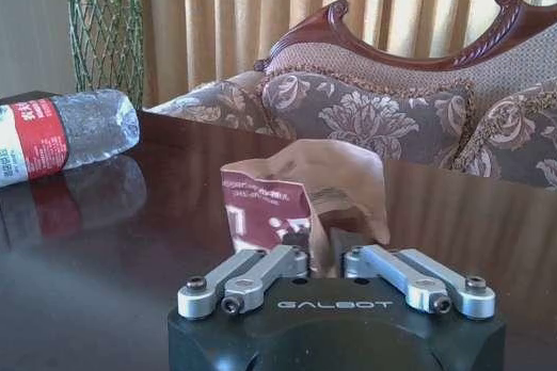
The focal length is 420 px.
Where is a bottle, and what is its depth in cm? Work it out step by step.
Location: (19, 142)
Edge pixels: (40, 100), (53, 172)
Apparent size = √((53 - 40)² + (172 - 100)²) = 73 px
True size ≈ 6.1 cm
Distance = focal length · true size / apparent size = 420 · 6.1 / 73 = 35.1 cm
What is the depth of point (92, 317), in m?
0.216
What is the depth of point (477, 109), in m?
1.310
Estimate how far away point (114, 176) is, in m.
0.363
